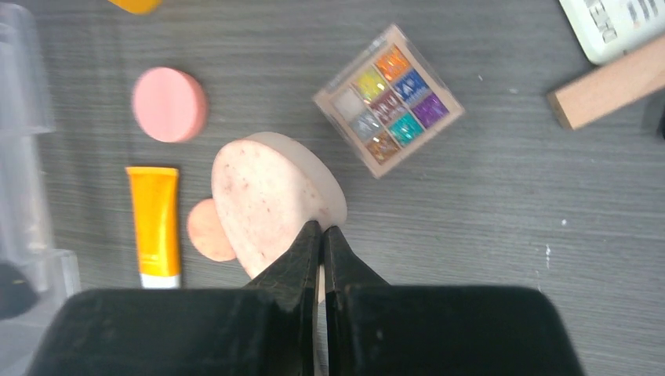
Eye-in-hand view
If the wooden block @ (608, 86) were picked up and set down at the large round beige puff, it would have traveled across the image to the left.
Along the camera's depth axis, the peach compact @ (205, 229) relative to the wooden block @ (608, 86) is farther.
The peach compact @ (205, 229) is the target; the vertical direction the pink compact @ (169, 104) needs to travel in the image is down.
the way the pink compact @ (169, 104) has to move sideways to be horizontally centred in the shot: right.
